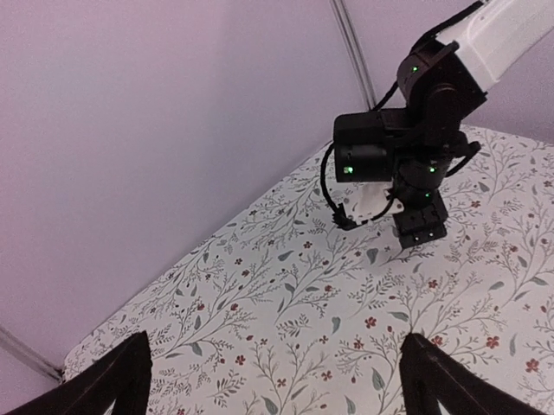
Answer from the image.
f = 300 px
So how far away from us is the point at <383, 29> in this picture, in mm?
682 mm

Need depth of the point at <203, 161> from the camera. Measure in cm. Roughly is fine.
64 cm

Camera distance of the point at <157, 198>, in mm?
600 mm

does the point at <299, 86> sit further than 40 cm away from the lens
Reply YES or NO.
YES

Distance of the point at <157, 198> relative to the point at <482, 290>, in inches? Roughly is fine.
24 in

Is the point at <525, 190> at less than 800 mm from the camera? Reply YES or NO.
YES

